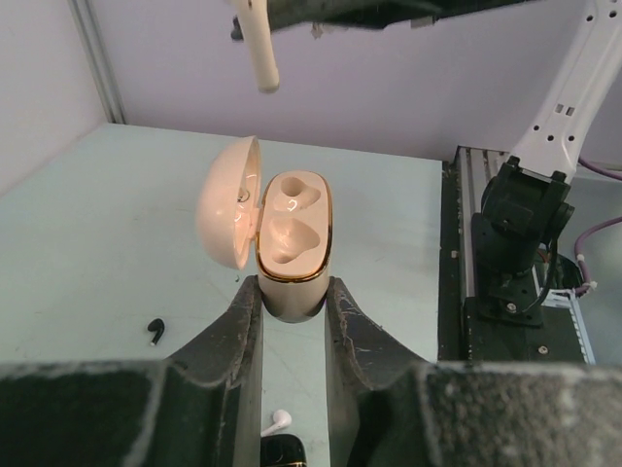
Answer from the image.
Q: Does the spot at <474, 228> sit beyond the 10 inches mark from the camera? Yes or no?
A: Yes
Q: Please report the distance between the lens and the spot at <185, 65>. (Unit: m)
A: 0.816
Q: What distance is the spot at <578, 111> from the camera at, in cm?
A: 41.3
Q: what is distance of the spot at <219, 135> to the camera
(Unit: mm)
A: 844
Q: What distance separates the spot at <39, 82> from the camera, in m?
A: 0.730
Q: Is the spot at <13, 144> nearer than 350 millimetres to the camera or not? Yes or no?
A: No
